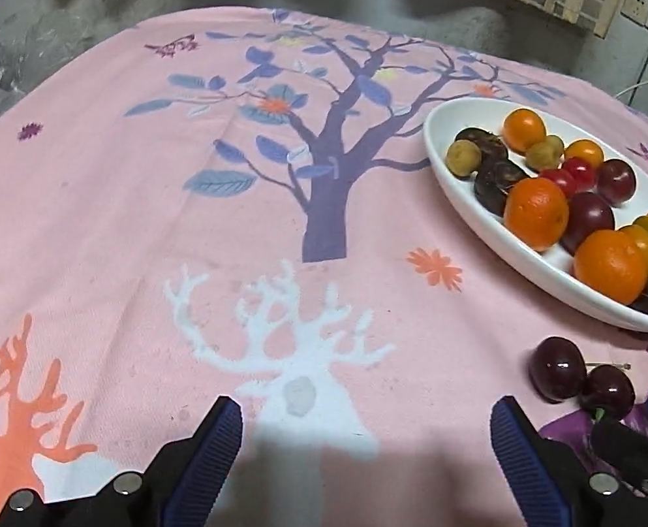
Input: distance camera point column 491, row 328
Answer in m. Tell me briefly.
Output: The camera is 0.186 meters from point column 491, row 328.
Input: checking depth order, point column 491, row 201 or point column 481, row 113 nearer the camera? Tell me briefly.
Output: Pretty sure it's point column 491, row 201.
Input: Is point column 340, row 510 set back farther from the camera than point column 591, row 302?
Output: Nope
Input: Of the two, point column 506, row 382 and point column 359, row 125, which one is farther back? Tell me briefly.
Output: Point column 359, row 125, I'd say.
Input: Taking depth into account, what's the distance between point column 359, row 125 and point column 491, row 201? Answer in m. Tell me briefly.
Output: Best guess: 0.131 meters.
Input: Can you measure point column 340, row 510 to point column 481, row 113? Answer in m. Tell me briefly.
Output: roughly 0.321 meters
